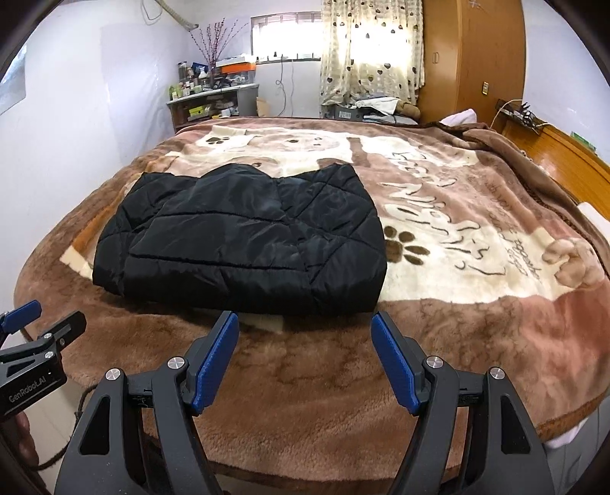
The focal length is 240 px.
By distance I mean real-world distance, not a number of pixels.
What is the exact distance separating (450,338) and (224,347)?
282mm

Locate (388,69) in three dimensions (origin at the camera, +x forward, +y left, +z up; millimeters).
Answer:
(1437, -731, 1594)

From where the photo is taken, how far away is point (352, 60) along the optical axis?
1422mm

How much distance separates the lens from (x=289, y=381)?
211mm

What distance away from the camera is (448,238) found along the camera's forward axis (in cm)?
38.9

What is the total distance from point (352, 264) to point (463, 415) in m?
0.221

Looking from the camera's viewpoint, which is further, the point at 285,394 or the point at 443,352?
the point at 443,352

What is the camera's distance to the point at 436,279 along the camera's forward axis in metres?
0.320

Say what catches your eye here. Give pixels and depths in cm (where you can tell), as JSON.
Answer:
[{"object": "wooden headboard", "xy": [564, 160]}, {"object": "blanket", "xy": [439, 213], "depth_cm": 44.7}]

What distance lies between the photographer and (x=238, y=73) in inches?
61.20

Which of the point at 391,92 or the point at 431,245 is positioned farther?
the point at 391,92

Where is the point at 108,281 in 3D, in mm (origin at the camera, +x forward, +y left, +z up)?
(251, 281, -37)

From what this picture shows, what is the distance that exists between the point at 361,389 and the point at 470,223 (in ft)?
1.380

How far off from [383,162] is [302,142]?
1.029 ft

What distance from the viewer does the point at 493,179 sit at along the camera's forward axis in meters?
0.547

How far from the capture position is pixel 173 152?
75.6cm

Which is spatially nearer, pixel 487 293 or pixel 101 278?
pixel 101 278

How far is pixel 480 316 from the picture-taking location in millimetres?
264
